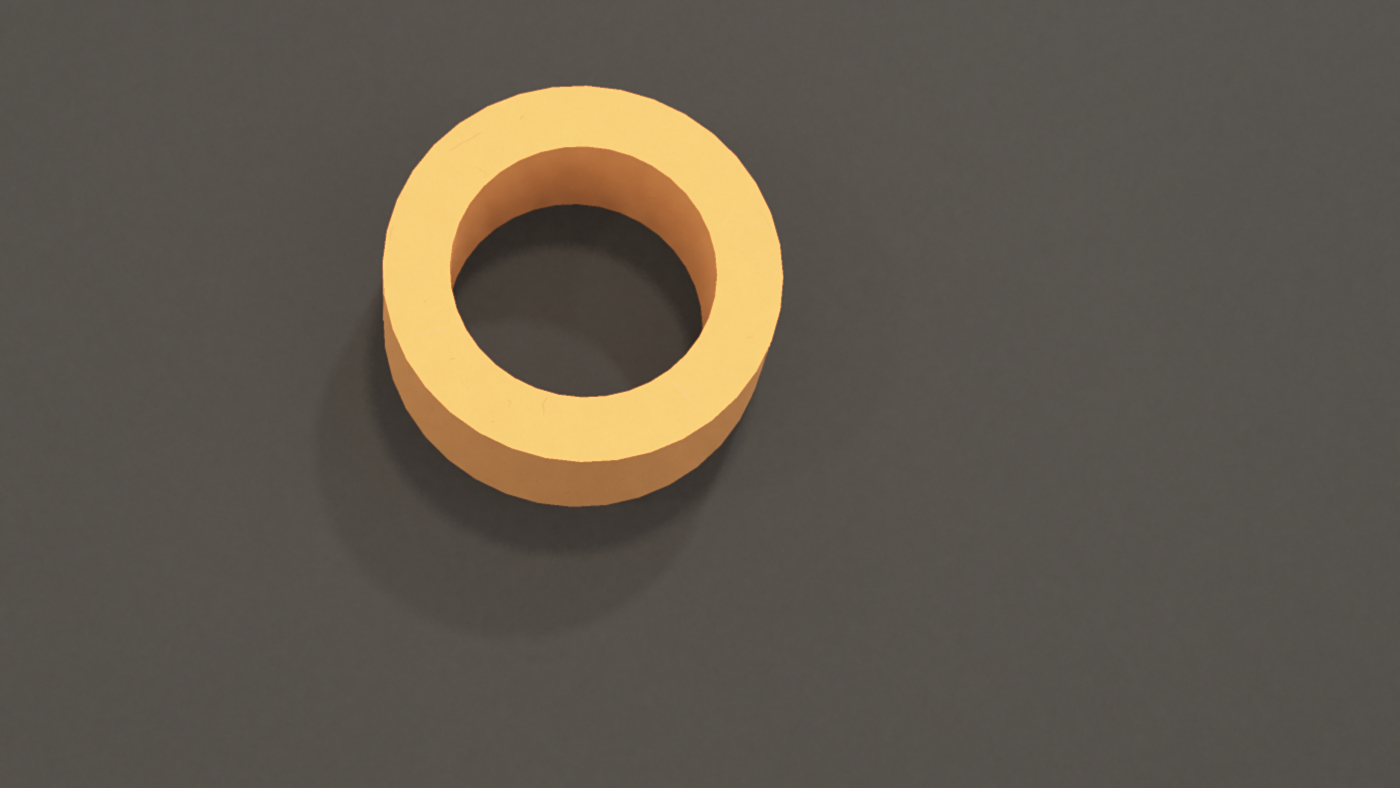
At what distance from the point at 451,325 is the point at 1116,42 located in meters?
0.10

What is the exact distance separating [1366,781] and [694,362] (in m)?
0.10

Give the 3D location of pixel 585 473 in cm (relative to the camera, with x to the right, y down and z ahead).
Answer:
(-1.4, 0.9, 37.3)

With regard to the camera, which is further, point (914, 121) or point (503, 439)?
point (914, 121)

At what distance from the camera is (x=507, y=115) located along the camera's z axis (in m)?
0.38

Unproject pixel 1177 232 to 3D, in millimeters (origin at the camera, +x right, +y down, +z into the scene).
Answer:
(61, -21, 406)

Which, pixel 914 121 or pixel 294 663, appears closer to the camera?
pixel 294 663

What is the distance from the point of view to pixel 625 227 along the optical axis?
399mm

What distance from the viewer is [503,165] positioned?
0.38 meters

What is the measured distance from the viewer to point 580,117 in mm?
382

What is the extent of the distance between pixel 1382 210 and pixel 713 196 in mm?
92

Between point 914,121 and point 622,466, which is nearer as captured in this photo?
point 622,466

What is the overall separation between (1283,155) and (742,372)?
0.278 ft

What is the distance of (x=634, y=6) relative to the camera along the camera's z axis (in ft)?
1.34

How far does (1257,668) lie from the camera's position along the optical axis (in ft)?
1.27

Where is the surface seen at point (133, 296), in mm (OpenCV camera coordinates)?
(-70, -12, 390)

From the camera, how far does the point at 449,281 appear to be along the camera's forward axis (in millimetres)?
374

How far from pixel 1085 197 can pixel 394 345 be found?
0.09 meters

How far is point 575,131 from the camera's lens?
382 mm

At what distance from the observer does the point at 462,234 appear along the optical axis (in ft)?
1.26

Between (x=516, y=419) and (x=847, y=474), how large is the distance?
4.6cm
